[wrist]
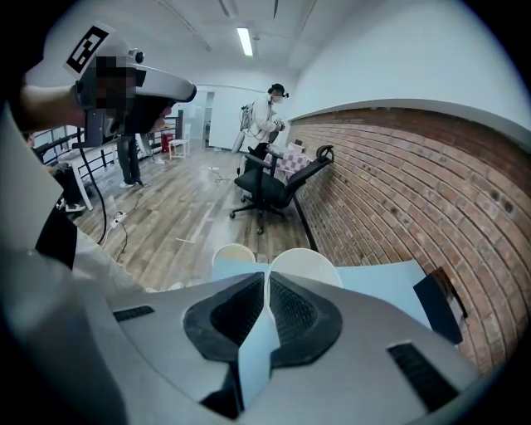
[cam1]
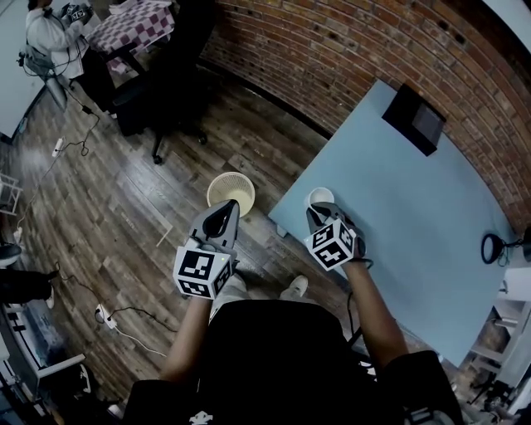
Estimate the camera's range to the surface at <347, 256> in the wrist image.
81.3 cm

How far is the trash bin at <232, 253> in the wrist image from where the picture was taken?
88.0 cm

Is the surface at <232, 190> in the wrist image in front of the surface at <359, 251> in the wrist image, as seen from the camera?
no

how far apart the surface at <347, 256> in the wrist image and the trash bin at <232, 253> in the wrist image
85.4 cm

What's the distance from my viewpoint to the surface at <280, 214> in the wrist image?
157.2 cm

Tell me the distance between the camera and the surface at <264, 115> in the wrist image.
144.8 cm

